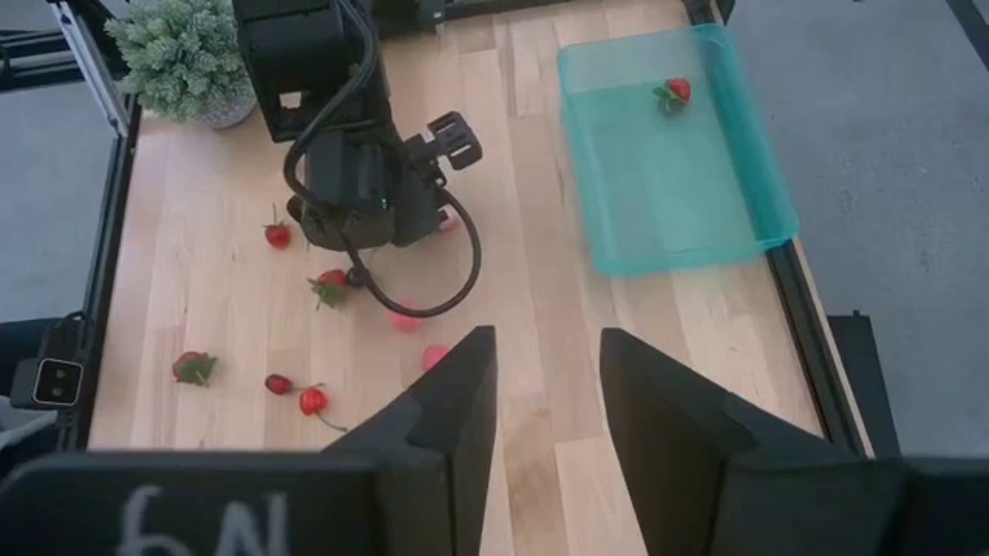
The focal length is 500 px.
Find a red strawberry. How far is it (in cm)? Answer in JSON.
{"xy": [328, 284], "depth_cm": 51.0}
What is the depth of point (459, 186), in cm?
56.8
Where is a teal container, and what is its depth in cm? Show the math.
Position in the image: (682, 186)
Edge pixels: (574, 168), (764, 132)
Span in the image = sqrt((764 - 574)^2 + (168 - 132)^2) = 193 px
Physical span ≈ 19.3 cm
Distance from the camera = focal length * physical span / span in the image = 500 * 19.3 / 193 = 50.0 cm
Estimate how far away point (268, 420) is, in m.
0.49
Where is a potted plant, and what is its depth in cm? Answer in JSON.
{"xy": [187, 79], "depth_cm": 51.7}
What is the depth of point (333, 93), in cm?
33.4
